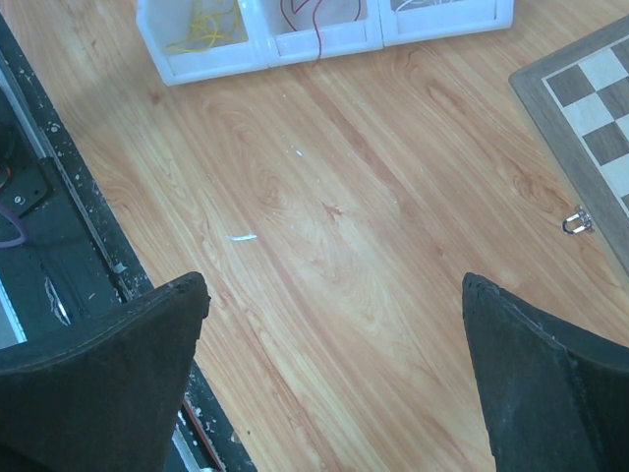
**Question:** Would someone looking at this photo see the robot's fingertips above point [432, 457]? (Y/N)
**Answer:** Y

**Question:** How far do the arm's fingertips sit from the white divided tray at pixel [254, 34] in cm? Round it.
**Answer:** About 35 centimetres

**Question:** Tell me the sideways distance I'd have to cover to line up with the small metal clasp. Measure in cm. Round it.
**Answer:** Right: 21 centimetres

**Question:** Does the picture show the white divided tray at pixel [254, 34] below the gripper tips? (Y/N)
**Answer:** N

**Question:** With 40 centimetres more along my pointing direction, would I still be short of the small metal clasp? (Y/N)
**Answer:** N

